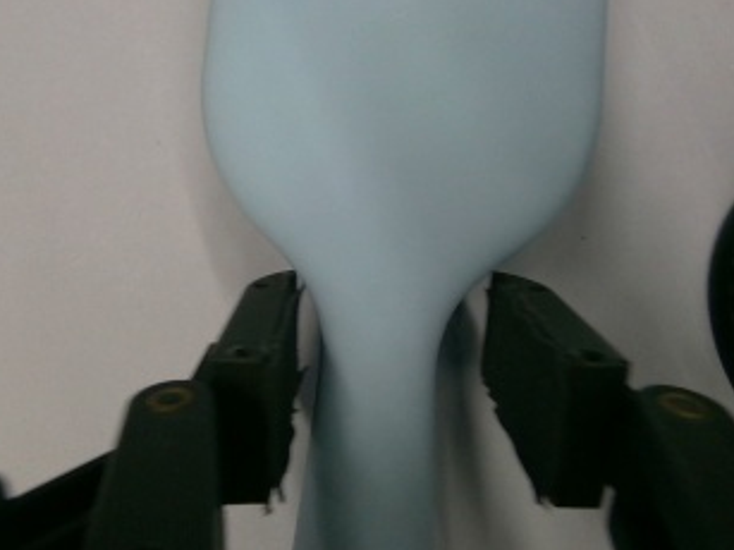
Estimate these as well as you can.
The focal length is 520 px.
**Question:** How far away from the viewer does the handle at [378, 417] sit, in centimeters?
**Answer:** 7.3 centimeters, roughly.

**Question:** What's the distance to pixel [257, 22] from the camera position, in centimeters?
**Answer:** Depth: 7.3 centimeters.

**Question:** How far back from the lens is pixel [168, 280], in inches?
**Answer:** Maybe 4.7 inches.

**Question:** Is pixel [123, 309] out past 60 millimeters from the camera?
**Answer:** yes

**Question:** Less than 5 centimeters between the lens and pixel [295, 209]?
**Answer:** no

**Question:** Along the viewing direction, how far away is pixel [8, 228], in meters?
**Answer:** About 0.120 meters.

